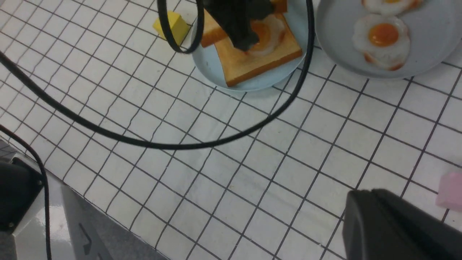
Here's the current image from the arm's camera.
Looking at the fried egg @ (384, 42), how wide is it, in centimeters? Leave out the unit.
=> 7.4
